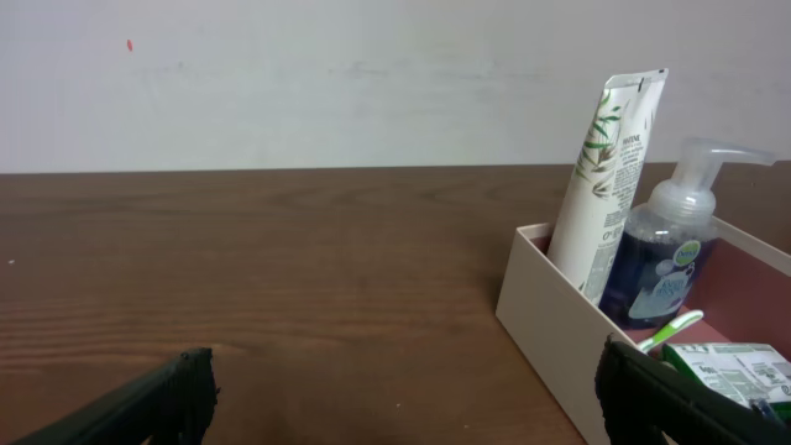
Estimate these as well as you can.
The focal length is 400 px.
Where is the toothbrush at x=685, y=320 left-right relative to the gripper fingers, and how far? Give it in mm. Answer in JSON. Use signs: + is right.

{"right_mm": 257}

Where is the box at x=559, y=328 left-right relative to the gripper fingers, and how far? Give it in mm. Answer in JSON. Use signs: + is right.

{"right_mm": 109}

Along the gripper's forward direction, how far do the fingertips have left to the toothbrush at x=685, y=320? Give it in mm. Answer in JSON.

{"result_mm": 211}

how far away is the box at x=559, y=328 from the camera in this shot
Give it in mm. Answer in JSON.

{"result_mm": 271}

